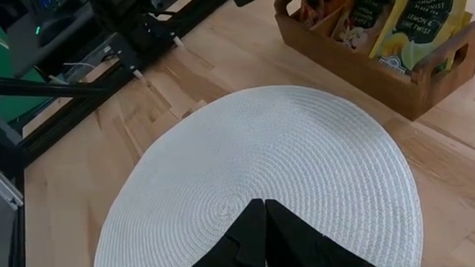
The horizontal offset in the image from the tool tip to the green-yellow packet at pixel [422, 25] is 6.4 in to the right.
To be level with the green-yellow packet at pixel [422, 25], the gripper must still advance 8.1 in.
To point straight at the green-yellow packet at pixel [422, 25], the robot's hand shifts in its camera picture up.
